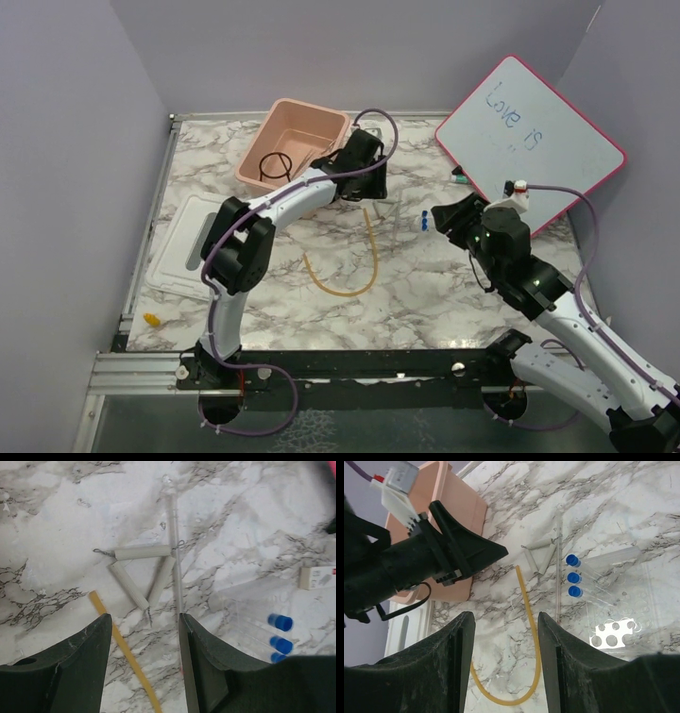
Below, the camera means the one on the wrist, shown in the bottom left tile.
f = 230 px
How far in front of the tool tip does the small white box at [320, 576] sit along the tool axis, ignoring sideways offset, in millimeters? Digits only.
124
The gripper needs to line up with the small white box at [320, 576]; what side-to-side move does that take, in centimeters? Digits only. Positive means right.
22.6
